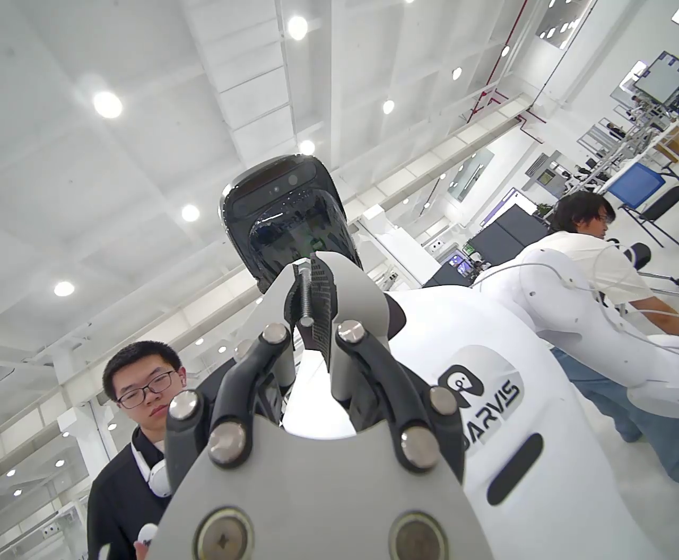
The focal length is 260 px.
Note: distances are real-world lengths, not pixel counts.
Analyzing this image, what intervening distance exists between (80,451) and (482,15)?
31.212 feet

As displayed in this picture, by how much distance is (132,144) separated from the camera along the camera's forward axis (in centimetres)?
268.8

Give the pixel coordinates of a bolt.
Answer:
(303,296)

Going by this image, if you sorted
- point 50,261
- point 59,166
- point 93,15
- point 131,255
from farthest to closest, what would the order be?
1. point 131,255
2. point 50,261
3. point 59,166
4. point 93,15

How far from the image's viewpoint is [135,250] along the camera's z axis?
355.2 centimetres

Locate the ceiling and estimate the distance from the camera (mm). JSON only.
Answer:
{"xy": [158, 79], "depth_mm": 2397}

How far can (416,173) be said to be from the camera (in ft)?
16.72

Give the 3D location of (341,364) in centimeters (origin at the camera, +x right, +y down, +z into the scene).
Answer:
(0.5, 3.1, 8.5)

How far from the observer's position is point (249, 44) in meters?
2.58

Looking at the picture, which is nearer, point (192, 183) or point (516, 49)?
point (192, 183)

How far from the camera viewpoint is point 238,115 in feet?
10.07

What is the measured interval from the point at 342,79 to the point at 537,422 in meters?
4.22

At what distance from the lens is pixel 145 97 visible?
96.31 inches

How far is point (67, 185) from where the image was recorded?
2591mm

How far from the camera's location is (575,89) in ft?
13.80

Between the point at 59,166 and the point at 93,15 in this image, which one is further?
the point at 59,166

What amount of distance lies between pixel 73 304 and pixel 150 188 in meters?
2.14

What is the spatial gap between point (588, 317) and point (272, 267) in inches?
16.85

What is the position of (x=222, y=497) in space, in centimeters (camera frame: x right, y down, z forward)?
(-2.0, 4.5, 4.9)
